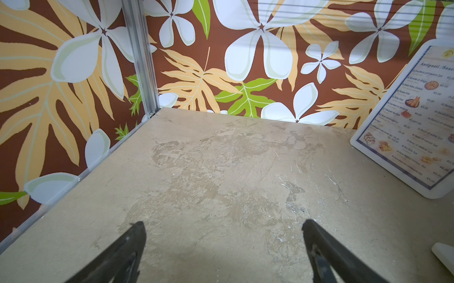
Q1. What advance is still needed to bring the fingertips level with the Dim Sum menu near (409, 134) (cm)?
A1. 20.9 cm

Q2. For the next grasp on the Dim Sum menu near (409, 134), shift left or shift right?
A2. right

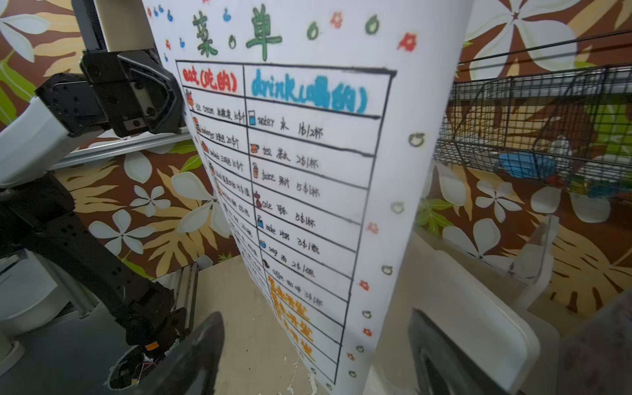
Q3. What advance is still needed to bring the fingertips level with the DIM SUM INN menu near (314, 85) (cm)?
A3. 3.0 cm

